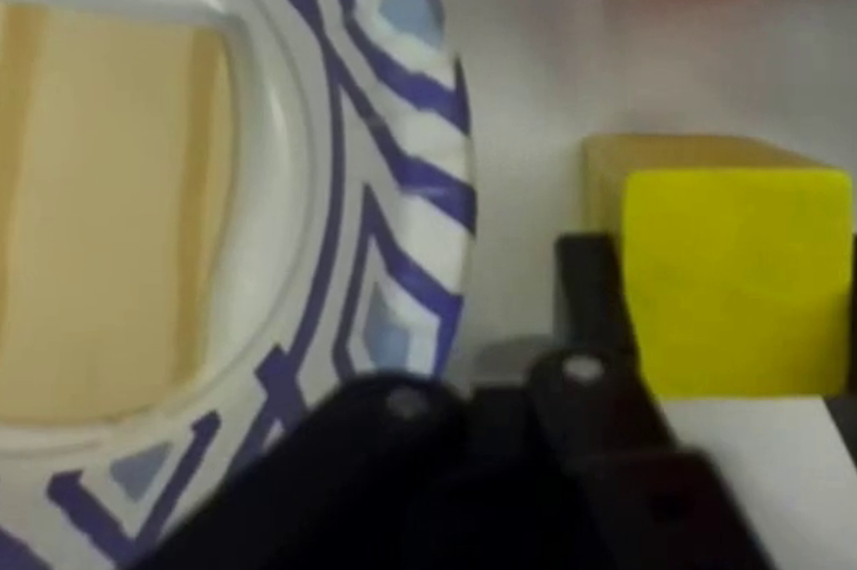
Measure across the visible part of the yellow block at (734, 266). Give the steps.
Actual size ≈ 2.9 cm
Opposite edges: (622, 266), (851, 266)
Size in the image = 851 - 622 = 229 px
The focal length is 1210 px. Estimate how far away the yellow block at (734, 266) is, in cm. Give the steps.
Distance from the camera = focal length × actual size / size in the image = 1210 × 2.9 / 229 = 15.3 cm
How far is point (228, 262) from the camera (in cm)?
20.3
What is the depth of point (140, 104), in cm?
19.8
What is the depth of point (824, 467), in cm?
21.8
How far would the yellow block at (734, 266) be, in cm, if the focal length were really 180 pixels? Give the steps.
Distance from the camera = focal length × actual size / size in the image = 180 × 2.9 / 229 = 2.3 cm
